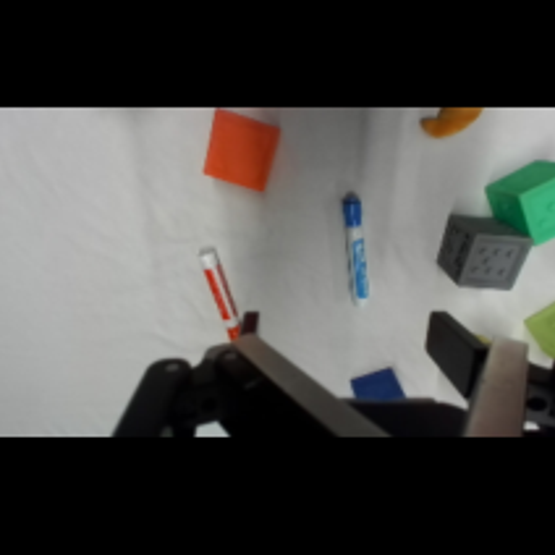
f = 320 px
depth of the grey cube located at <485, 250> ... 0.29 metres
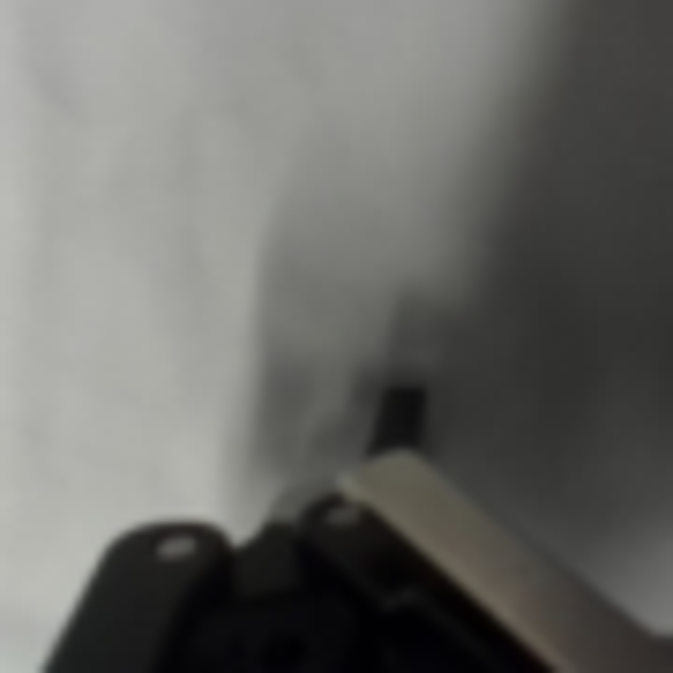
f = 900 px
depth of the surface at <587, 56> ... 0.13 metres
